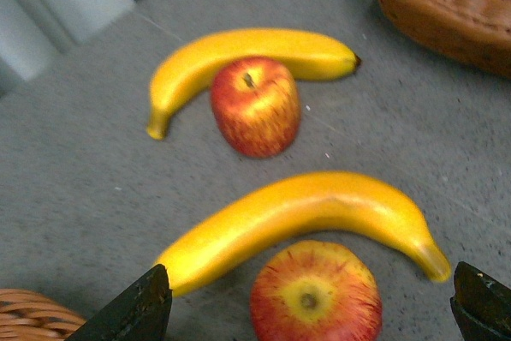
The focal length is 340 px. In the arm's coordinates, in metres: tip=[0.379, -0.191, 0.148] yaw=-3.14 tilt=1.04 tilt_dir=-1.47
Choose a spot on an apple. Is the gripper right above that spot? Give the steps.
Apple: pixel (317, 304)
Spot straight below the gripper: (312, 314)
Error right in the picture ≈ 0.002 m
Error up in the picture ≈ 0.005 m
Picture right, in the arm's axes = (cos(yaw), sin(yaw)) = (cos(-3.14), sin(-3.14)) = (-1.000, -0.002)
Picture up, in the arm's axes = (-sin(yaw), cos(yaw)) = (0.002, -1.000)
Move = error right · picture right + error up · picture up = 0.002 · (-1.000, -0.002) + 0.005 · (0.002, -1.000) = (-0.002, -0.005) m
Target = tip + move = (0.379, -0.191) + (-0.002, -0.005) = (0.377, -0.196) m
Distance to move = √((-0.002)² + (-0.005)²) = 0.005 m
Lined up (within 0.02 m)? 0.005 < 0.02, so yes
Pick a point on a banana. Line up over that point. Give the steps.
Banana: pixel (300, 204)
Spot straight below the gripper: (312, 314)
Error right in the picture ≈ -0.006 m
Error up in the picture ≈ 0.071 m
Picture right, in the arm's axes = (cos(yaw), sin(yaw)) = (cos(-3.14), sin(-3.14)) = (-1.000, -0.002)
Picture up, in the arm's axes = (-sin(yaw), cos(yaw)) = (0.002, -1.000)
Move = error right · picture right + error up · picture up = -0.006 · (-1.000, -0.002) + 0.071 · (0.002, -1.000) = (0.006, -0.071) m
Target = tip + move = (0.379, -0.191) + (0.006, -0.071) = (0.385, -0.262) m
Distance to move = √(0.006² + (-0.071)²) = 0.071 m
Lined up already (within 0.02 m)? 0.071 ≥ 0.02, so no
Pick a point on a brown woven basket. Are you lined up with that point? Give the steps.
Brown woven basket: pixel (491, 27)
Spot straight below the gripper: (312, 314)
Error right in the picture ≈ 0.137 m
Error up in the picture ≈ 0.197 m
Picture right, in the arm's axes = (cos(yaw), sin(yaw)) = (cos(-3.14), sin(-3.14)) = (-1.000, -0.002)
Picture up, in the arm's axes = (-sin(yaw), cos(yaw)) = (0.002, -1.000)
Move = error right · picture right + error up · picture up = 0.137 · (-1.000, -0.002) + 0.197 · (0.002, -1.000) = (-0.137, -0.197) m
Target = tip + move = (0.379, -0.191) + (-0.137, -0.197) = (0.242, -0.388) m
Distance to move = √((-0.137)² + (-0.197)²) = 0.240 m
Lined up (within 0.02 m)? 0.240 ≥ 0.02, so no
